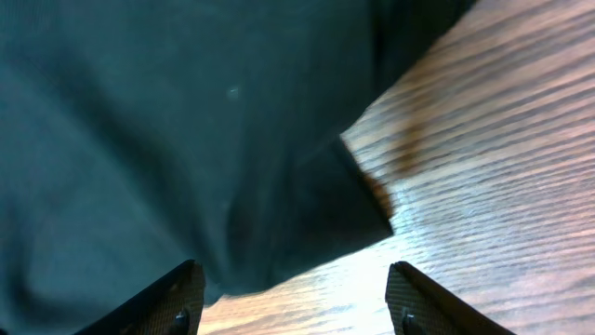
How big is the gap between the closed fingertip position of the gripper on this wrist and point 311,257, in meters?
0.041

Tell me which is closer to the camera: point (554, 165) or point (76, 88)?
point (554, 165)

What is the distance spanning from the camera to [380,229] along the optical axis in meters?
0.127

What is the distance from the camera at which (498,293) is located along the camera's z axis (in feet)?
0.423

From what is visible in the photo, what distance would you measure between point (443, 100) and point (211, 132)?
0.083 m

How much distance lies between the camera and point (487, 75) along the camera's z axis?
95 millimetres

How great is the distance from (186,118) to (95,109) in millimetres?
42

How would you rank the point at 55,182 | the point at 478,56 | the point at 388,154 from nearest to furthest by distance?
the point at 478,56, the point at 388,154, the point at 55,182

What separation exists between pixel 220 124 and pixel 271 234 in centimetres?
5.1

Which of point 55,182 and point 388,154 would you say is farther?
point 55,182

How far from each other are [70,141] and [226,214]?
3.06 inches

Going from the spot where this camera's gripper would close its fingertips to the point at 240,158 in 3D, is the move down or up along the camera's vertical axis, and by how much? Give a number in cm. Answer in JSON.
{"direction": "up", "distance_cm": 3.8}

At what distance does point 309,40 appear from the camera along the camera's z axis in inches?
3.70

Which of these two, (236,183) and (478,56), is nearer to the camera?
(478,56)

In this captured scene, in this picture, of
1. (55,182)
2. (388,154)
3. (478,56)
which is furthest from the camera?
(55,182)

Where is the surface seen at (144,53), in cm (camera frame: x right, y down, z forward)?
(-5.5, -4.1, 10.9)

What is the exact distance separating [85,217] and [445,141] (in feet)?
0.539

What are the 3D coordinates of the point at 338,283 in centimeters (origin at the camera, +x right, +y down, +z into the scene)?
(2.2, 5.8, 14.8)

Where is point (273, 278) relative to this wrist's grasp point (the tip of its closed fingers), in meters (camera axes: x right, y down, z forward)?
(-0.010, 0.019, 0.048)

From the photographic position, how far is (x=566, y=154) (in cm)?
9.9

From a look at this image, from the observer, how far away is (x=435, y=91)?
10.1 centimetres

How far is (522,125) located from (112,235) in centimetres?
17.7

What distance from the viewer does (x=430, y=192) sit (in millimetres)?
117

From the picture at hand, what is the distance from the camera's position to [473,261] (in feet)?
0.410

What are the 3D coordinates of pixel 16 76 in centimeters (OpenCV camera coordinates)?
(-12.1, -3.9, 13.0)

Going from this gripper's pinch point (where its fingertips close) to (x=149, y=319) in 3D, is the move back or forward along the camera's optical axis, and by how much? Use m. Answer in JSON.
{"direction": "back", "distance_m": 0.032}

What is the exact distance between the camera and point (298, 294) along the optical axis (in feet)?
0.520
